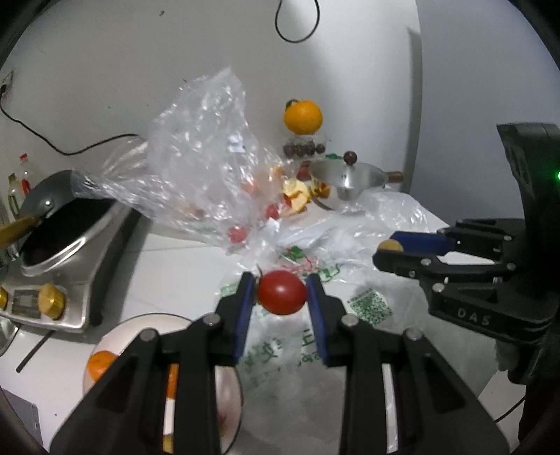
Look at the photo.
Relative to the camera, the spot at pixel <404, 386> sits at a depth of 5 centimeters.
Of the red tomato located at <282, 292> and the white plate located at <139, 323>, the shallower in depth is the red tomato.
Looking through the camera, the spot at pixel <363, 236> is about 27 centimeters away.
The distance from the camera to the spot at pixel <192, 213> is 33 centimeters.
The distance separating the spot at pixel <361, 270> and the white plate located at <139, 323> is roughly 29 centimeters.
Between the spot at pixel <166, 154> and the spot at pixel <131, 330>, the nearer to the camera turns out to be the spot at pixel <131, 330>.
